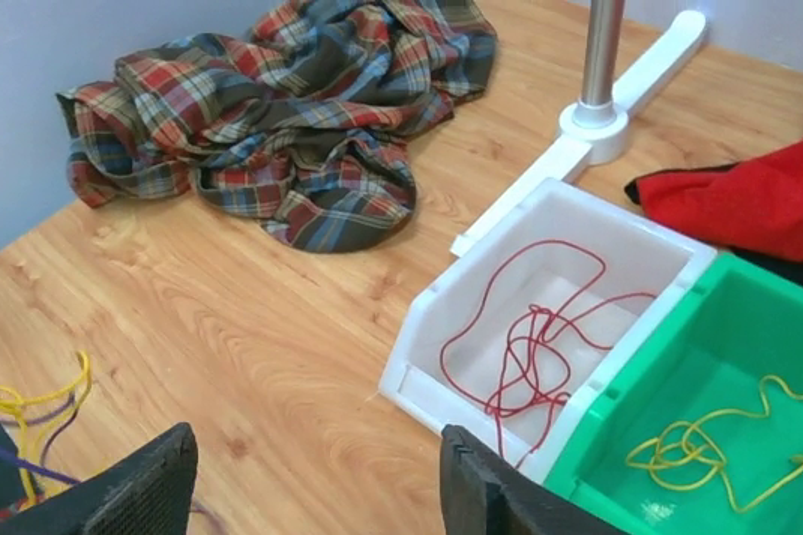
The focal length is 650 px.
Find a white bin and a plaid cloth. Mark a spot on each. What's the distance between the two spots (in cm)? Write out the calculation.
White bin: at (658, 262), depth: about 40.0 cm
Plaid cloth: at (269, 119), depth: about 54.1 cm
Difference in the image plane: about 29.4 cm
Depth difference = 54.1 - 40.0 = 14.1 cm
Distance = sqrt(difference in the image plane^2 + depth difference^2) = sqrt(29.4^2 + 14.1^2) = 32.6 cm
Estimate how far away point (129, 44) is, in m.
0.633
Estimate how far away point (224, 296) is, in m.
0.529
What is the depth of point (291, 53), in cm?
58.6
